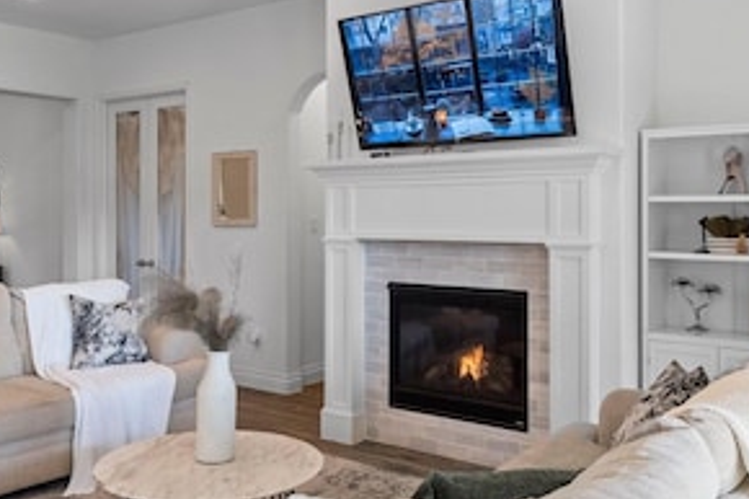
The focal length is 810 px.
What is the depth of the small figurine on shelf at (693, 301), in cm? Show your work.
Edges: (692, 278), (692, 331)
Physical size ≈ 27.0 cm
Size in the image = 331 − 278 = 53 px
Distance = focal length × physical size ÷ size in the image = 810 × 27.0 ÷ 53 = 412.6 cm
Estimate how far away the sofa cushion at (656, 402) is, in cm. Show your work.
Edges: (613, 442), (706, 369)
Physical size ≈ 34.6 cm
Size in the image = √((706 − 613)² + (442 − 369)²) = 118 px
Distance = focal length × physical size ÷ size in the image = 810 × 34.6 ÷ 118 = 237.5 cm
